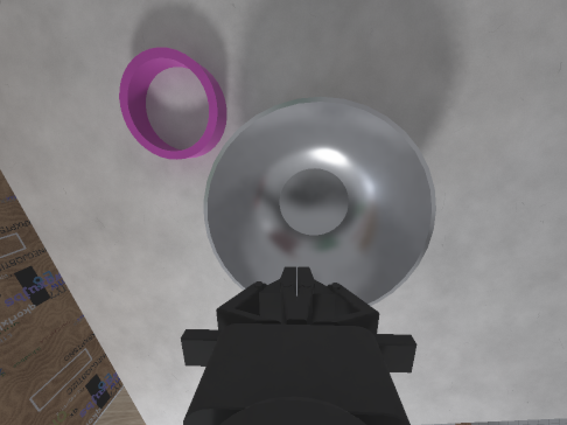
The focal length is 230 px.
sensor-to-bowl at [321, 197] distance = 24 cm.
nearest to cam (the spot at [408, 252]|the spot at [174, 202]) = The spot at [408, 252].
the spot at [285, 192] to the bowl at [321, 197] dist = 4 cm.
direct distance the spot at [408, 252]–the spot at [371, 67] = 16 cm.
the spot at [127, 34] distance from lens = 22 cm.
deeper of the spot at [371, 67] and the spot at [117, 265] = The spot at [117, 265].
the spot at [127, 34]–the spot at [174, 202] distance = 16 cm.
